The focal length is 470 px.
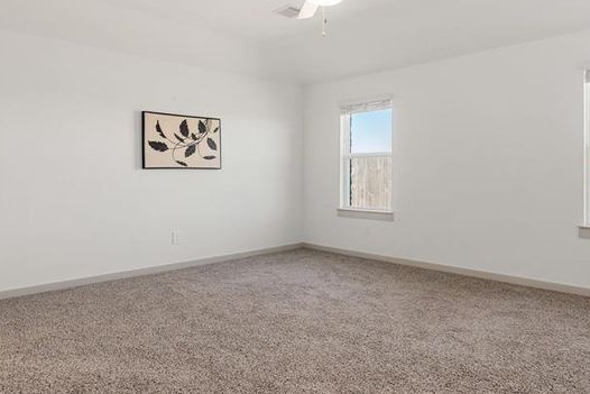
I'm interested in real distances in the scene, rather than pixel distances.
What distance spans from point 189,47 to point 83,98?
1167mm

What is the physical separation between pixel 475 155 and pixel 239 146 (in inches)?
113

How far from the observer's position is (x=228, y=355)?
2967mm

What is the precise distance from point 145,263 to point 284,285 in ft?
5.35

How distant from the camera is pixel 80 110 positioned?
15.7 feet

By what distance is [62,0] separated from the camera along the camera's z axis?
13.5 feet

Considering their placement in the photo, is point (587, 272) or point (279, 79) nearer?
point (587, 272)

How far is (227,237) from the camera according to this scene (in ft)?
19.5

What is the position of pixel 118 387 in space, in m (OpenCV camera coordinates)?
(-0.89, 0.97, 2.60)

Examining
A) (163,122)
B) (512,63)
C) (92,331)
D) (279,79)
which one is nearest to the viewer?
(92,331)

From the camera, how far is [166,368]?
9.21ft

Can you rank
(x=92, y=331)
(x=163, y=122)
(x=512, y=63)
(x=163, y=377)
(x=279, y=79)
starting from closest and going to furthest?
(x=163, y=377) < (x=92, y=331) < (x=512, y=63) < (x=163, y=122) < (x=279, y=79)

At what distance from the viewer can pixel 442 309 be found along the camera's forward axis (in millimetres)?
3700

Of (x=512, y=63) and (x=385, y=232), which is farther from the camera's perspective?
(x=385, y=232)

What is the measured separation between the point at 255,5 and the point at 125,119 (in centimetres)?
187

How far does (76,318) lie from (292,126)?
12.2 feet

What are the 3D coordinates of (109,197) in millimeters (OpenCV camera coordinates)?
(-1852, -15, 5030)

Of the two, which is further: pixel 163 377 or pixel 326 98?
pixel 326 98

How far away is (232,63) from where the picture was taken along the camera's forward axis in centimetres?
565

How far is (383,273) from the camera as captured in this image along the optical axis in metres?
5.04

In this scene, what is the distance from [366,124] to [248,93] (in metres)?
1.56

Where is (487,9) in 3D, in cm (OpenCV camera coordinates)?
(170, -165, 387)

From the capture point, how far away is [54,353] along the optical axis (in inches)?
123
